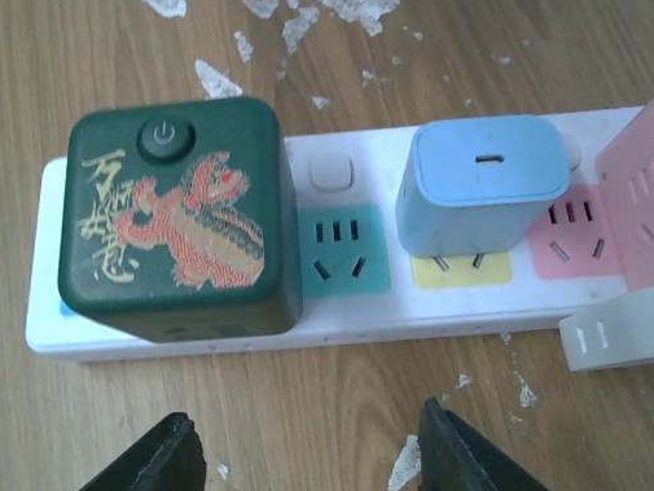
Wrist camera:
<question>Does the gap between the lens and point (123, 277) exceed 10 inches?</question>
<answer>No</answer>
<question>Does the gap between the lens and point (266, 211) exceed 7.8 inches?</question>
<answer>No</answer>
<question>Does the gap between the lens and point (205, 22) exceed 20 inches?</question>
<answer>No</answer>
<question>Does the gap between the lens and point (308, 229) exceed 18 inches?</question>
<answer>No</answer>
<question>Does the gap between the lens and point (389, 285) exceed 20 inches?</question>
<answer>No</answer>
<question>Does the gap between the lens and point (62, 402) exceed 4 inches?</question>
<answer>Yes</answer>
